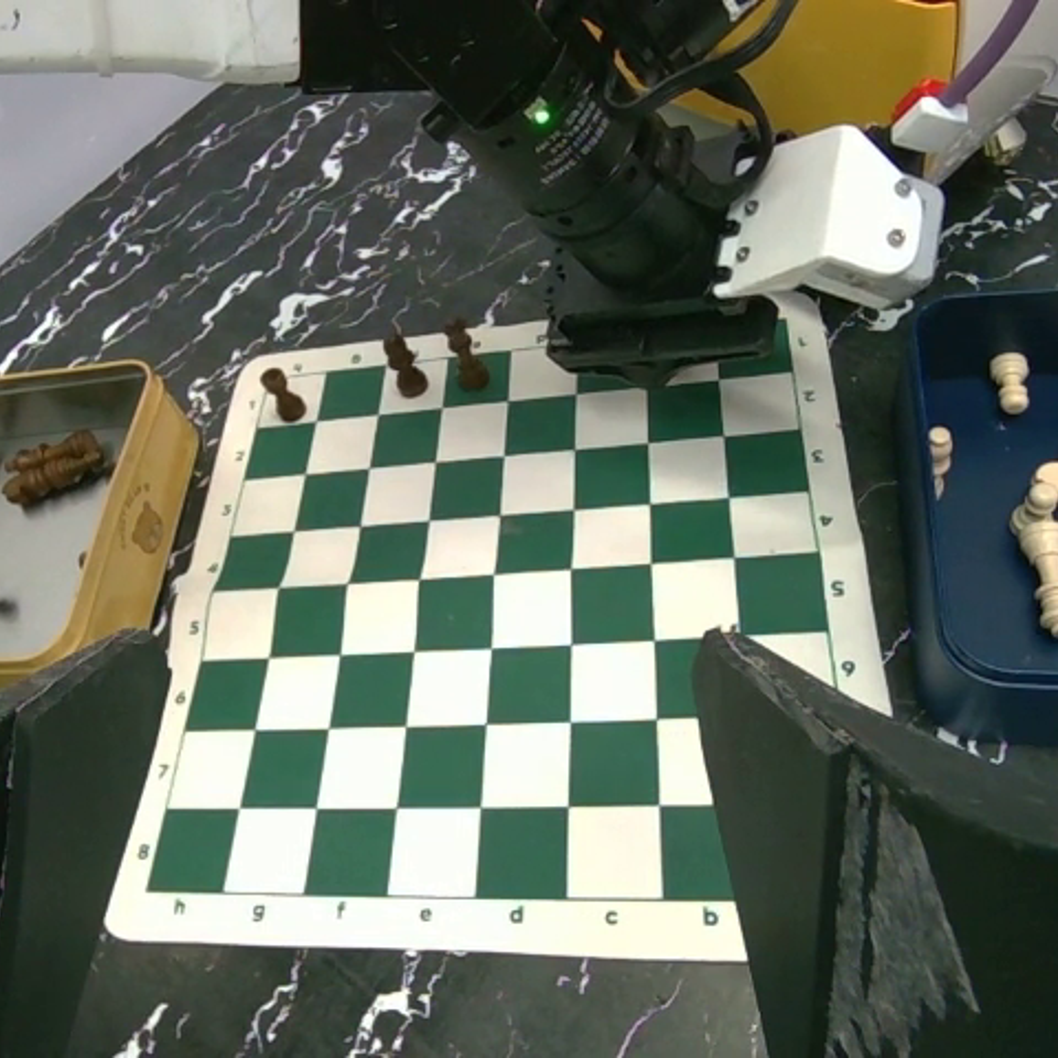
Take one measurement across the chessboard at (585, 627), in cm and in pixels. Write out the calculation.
Real size ≈ 33.5 cm
Opposite edges: (171, 614), (876, 637)
Size in pixels = sqrt((876 - 171)^2 + (637 - 614)^2) = 705 px
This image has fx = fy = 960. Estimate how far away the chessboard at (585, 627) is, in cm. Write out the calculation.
Distance from the camera = focal length * real size / size in pixels = 960 * 33.5 / 705 = 45.6 cm
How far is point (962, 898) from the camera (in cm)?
7.1
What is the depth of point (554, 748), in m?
0.41
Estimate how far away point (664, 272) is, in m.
0.38
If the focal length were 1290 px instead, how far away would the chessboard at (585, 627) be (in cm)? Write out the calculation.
Distance from the camera = focal length * real size / size in pixels = 1290 * 33.5 / 705 = 61.3 cm
